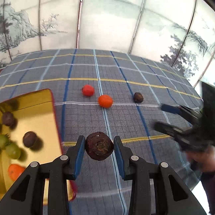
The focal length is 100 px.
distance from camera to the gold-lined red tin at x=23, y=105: 0.204 m
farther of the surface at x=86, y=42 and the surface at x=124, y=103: the surface at x=86, y=42
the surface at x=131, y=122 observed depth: 0.258 m
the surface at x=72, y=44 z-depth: 0.766 m
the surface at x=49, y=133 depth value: 0.193 m
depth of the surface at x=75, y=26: 0.629 m
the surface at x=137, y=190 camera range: 0.040 m
